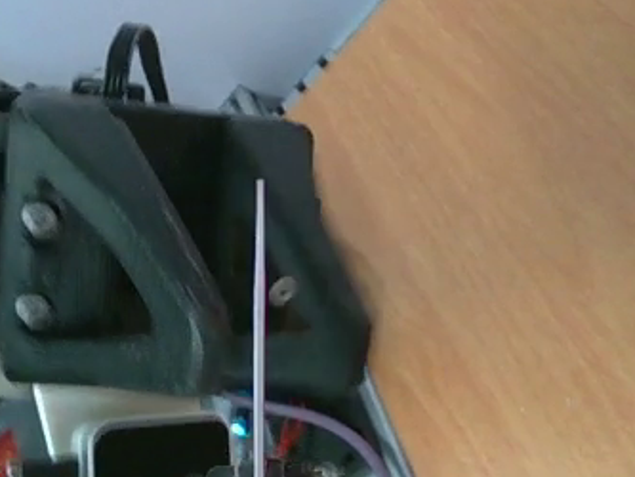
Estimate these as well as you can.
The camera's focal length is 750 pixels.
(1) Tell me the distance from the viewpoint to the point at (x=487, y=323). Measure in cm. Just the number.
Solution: 42.6
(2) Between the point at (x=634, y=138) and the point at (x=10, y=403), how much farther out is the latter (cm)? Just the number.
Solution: 40.9
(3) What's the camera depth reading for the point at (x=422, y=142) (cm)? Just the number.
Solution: 52.0
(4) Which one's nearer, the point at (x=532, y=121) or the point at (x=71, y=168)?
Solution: point at (x=71, y=168)
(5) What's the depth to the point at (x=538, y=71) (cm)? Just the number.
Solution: 47.0
